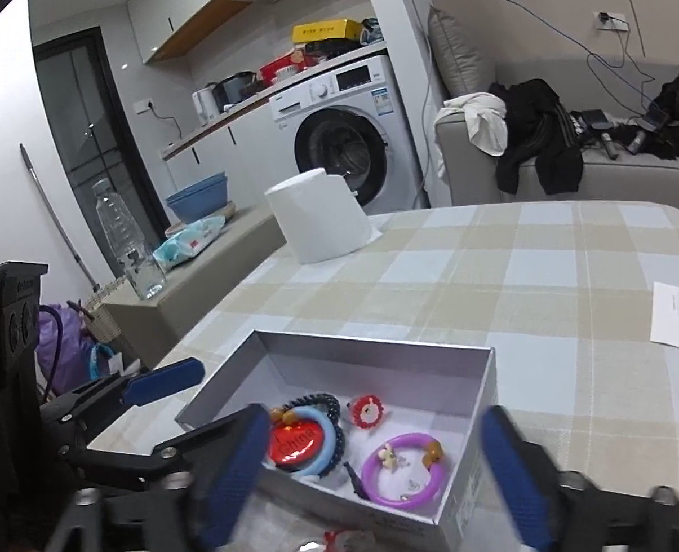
less depth (the grey box near (427, 349) vs the white upturned bucket near (320, 222)): The grey box
the small red charm near (366, 412) distance from lens: 21.7 centimeters
Distance (the spot at pixel (347, 424), the grey box near (427, 349)): 8.9 centimeters
distance between the red China badge near (296, 442) and the white upturned bucket near (320, 222): 33.7 centimeters
the red China badge near (296, 442) camera distance: 19.9 centimeters
the spot at pixel (262, 475) depth from viewpoint: 16.2 centimeters
